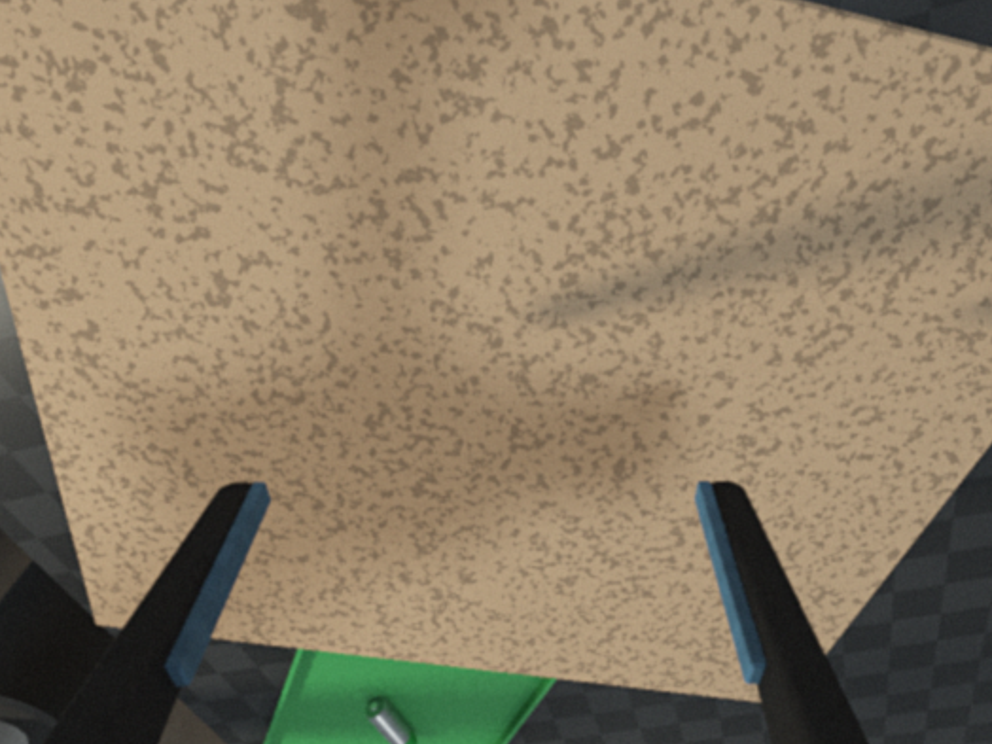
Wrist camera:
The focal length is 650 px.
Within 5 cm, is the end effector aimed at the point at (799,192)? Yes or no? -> no
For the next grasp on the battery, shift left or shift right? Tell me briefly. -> Measured against the claw, the battery lies left.
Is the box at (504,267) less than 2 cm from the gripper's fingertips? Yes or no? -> no
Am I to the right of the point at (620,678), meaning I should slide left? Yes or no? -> no
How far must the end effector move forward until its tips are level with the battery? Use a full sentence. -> Along the tool axis, the battery sits beyond the tool tip by 11.2 cm.
